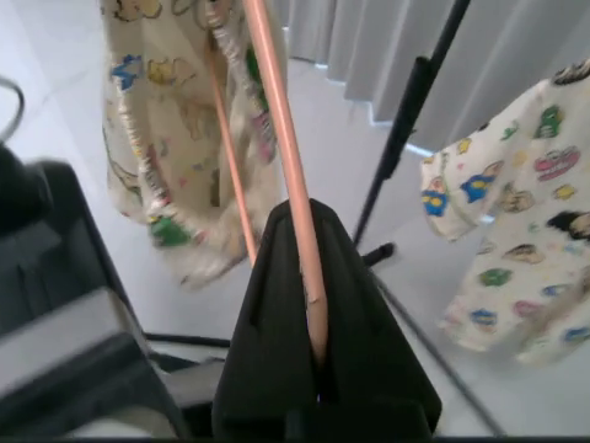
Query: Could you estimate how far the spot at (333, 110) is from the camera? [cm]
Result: 170.8 centimeters.
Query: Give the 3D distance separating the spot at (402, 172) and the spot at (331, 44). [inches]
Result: 25.6 inches.
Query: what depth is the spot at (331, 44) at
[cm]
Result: 171.4 centimeters.
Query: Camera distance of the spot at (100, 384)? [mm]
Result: 365 millimeters.
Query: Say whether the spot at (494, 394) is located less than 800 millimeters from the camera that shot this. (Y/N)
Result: N.
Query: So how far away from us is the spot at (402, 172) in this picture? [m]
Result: 1.532 meters.
